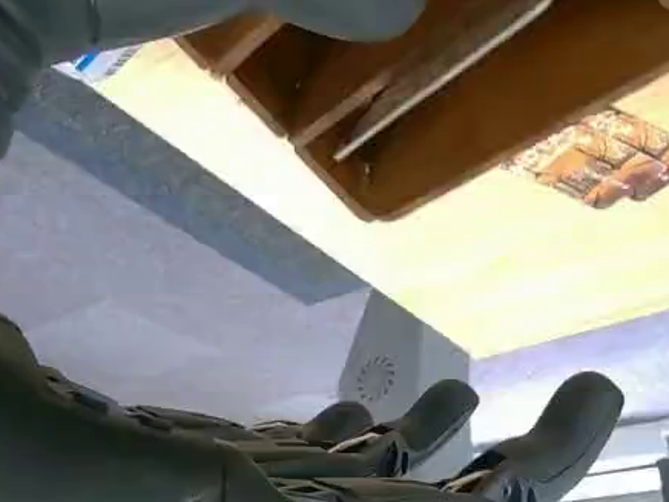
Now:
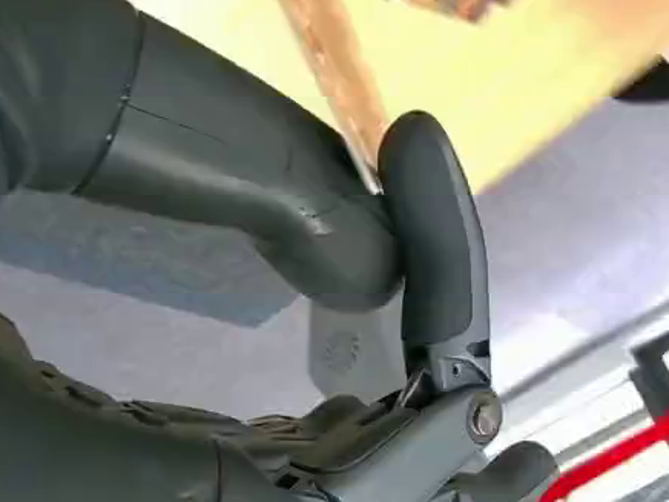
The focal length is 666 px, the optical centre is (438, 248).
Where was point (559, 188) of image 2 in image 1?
hidden
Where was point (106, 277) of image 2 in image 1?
[186, 219]
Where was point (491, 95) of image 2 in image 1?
[593, 269]
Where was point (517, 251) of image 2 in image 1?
hidden
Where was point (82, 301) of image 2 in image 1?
[158, 234]
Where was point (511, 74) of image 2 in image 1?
[622, 257]
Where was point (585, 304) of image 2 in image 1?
[637, 381]
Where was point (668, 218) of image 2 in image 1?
out of view
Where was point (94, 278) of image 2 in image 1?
[175, 217]
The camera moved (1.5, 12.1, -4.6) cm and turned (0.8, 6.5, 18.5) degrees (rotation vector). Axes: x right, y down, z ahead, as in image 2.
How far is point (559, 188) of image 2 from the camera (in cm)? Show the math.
Same point in image 1: hidden, so can't triangulate
Depth: about 219.6 cm
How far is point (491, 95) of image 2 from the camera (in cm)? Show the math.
Same point in image 1: (593, 269)
Lens distortion: small
With the camera's turn undone = (593, 269) rotated by (-0.8, -6.5, -18.5) degrees = (517, 240)
Shift in y = 240 - 95 = 145 px
Pixels from centre = 240 - 248 = -8 px
Depth = (focal length * move down - pixels from centre * move ahead) / shift = (666 * 12.1 - (-8) * (-4.6)) / 145 = (8058.6 - 36.8) / 145 = 8021.8 / 145 = 55.3 cm
